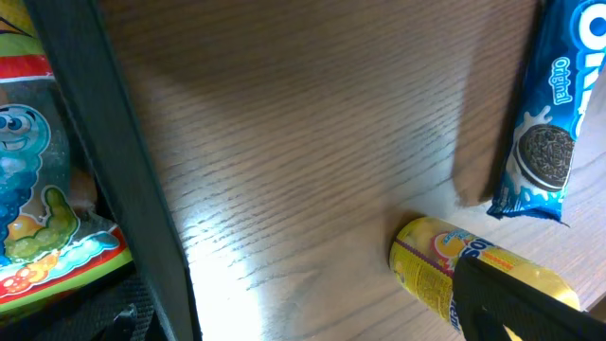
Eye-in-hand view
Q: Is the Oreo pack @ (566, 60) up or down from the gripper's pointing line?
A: up
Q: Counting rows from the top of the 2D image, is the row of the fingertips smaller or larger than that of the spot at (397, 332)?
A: smaller
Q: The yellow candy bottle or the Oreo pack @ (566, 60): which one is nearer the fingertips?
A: the yellow candy bottle
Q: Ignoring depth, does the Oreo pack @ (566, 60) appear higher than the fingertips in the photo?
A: yes
